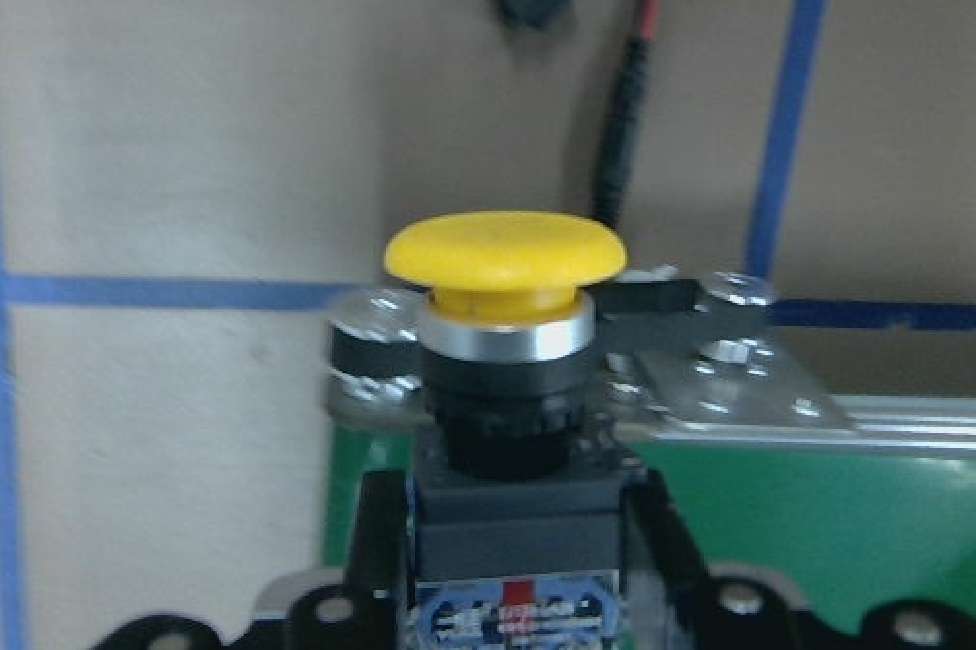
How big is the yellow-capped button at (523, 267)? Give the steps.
True span ≈ 4.1 cm
Edges: (387, 267), (623, 267)
Span in the image = 623 − 387 = 236 px
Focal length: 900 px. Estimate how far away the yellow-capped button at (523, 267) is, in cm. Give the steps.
Distance from the camera = focal length × true span ÷ span in the image = 900 × 4.1 ÷ 236 = 15.6 cm
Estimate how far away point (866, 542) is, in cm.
23.9
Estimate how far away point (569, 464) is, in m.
0.15
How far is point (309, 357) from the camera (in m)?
0.29
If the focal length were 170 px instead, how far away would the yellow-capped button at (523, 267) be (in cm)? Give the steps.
Distance from the camera = focal length × true span ÷ span in the image = 170 × 4.1 ÷ 236 = 3.0 cm
